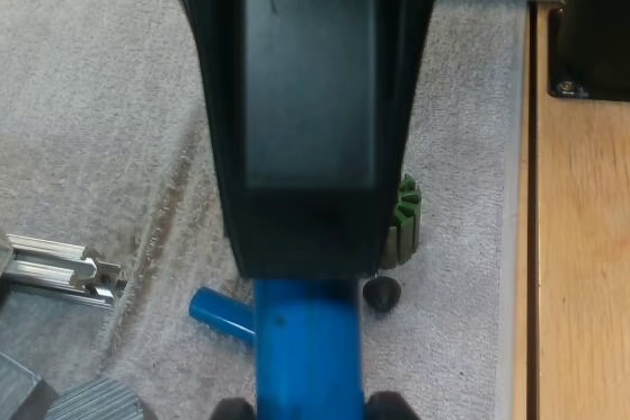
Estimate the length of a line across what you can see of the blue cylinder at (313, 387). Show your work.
Actual span ≈ 1.4 cm
Opposite edges: (257, 389), (360, 386)
Apparent span = √((360 - 257)² + (389 - 386)²) = 103 px
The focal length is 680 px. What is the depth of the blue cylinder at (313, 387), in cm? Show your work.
Distance from the camera = focal length × actual span / apparent span = 680 × 1.4 / 103 = 9.2 cm
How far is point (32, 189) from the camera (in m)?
0.439
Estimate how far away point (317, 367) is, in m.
0.091
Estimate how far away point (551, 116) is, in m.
0.415
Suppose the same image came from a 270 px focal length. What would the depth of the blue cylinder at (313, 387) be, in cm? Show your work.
Distance from the camera = focal length × actual span / apparent span = 270 × 1.4 / 103 = 3.7 cm
